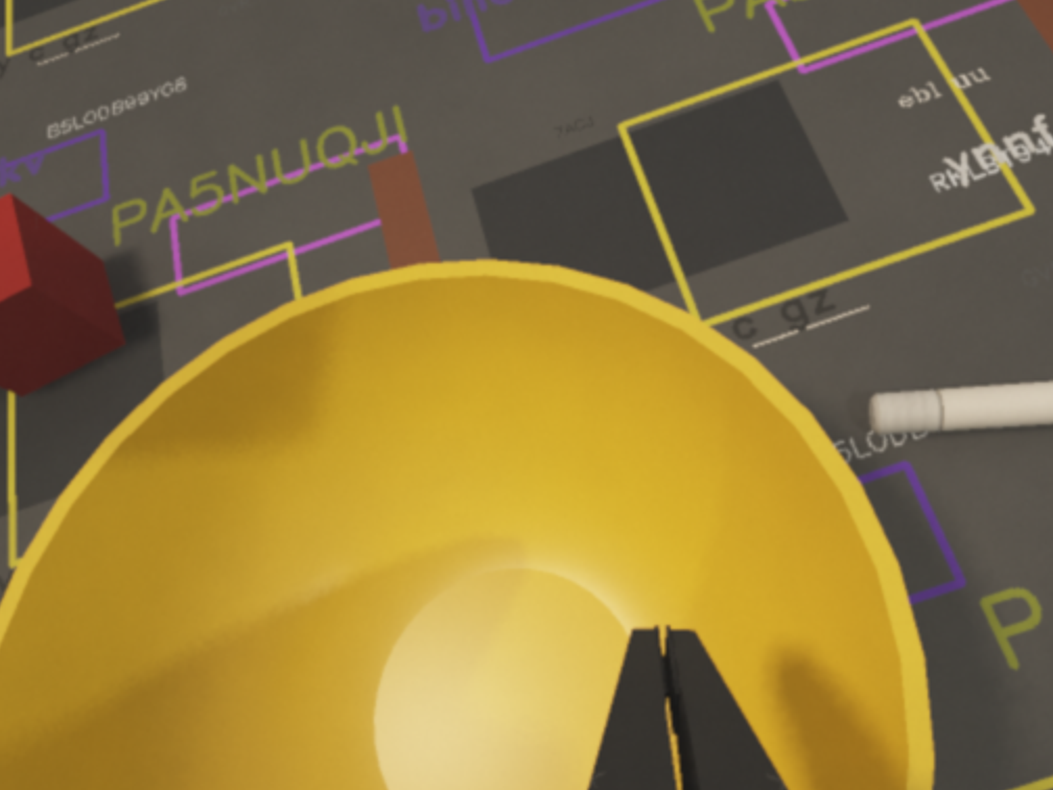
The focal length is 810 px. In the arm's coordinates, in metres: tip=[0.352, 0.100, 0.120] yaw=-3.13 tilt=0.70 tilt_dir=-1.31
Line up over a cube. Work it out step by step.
Cube: pixel (9, 297)
Where the gripper would land, going straight down: (690, 673)
Error right in the image ~ -0.154 m
Error up in the image ~ 0.080 m
Image right, in the arm's axes = (cos(yaw), sin(yaw)) = (cos(-3.13), sin(-3.13)) = (-1.000, -0.012)
Image up, in the arm's axes = (-sin(yaw), cos(yaw)) = (0.012, -1.000)
Move = error right * image right + error up * image up = -0.154 * (-1.000, -0.012) + 0.080 * (0.012, -1.000) = (0.155, -0.078) m
New position = tip + move = (0.352, 0.100) + (0.155, -0.078) = (0.507, 0.022) m
Distance to move = sqrt(0.155**2 + (-0.078)**2) = 0.174 m
Lined up before moving (within 0.02 m)? 0.174 >= 0.02, so no
